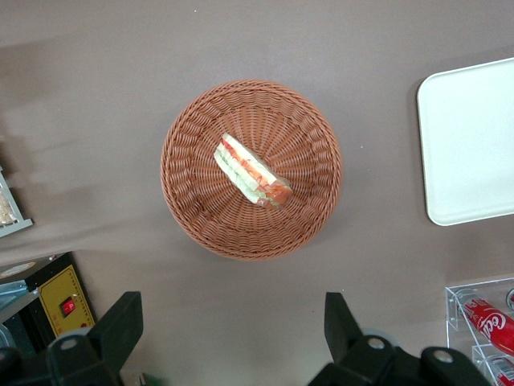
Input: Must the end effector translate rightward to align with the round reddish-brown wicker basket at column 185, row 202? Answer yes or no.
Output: No.
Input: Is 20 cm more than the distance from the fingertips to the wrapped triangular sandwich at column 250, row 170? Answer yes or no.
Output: No.
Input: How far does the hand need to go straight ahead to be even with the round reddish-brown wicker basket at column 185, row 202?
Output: 14.9 in.
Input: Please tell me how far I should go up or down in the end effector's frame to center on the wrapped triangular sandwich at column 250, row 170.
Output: 1.6 in up.
